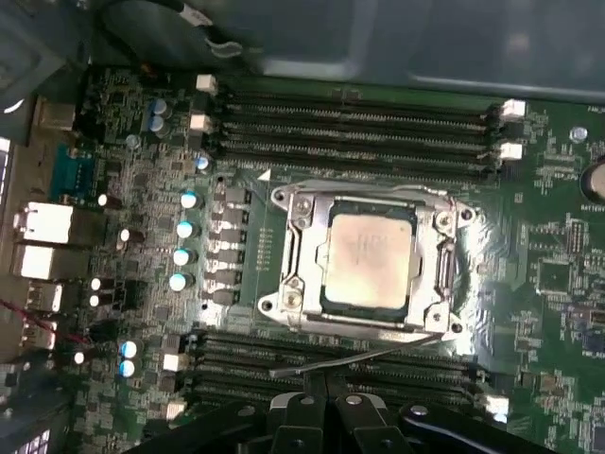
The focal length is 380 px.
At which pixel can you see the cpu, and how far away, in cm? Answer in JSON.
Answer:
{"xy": [368, 260], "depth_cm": 18.2}

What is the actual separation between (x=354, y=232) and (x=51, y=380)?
0.568 feet

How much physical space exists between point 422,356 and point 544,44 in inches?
5.79

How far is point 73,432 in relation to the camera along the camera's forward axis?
193 millimetres

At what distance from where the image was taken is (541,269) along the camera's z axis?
0.609ft

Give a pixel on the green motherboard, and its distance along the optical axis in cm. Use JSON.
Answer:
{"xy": [558, 274], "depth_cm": 18.5}

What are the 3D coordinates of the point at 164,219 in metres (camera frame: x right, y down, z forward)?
(-0.072, -0.007, 0.197)

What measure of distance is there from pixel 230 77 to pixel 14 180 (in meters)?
0.115

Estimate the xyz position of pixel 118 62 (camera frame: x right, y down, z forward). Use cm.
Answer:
(-10.0, -9.3, 20.2)

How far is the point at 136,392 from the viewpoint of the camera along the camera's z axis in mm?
192

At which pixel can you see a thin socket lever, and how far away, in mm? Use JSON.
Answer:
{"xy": [378, 353], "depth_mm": 185}

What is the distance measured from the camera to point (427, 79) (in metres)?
0.189

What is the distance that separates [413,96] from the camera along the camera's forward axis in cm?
19.4

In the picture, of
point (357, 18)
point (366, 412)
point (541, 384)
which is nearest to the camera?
point (366, 412)

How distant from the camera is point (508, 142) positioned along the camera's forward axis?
172mm

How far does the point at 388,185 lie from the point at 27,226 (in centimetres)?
17.3

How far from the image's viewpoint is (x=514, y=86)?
186 millimetres

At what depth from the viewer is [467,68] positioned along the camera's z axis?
0.176 meters

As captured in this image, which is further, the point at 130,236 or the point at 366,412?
the point at 130,236

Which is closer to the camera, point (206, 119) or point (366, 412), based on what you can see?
point (366, 412)
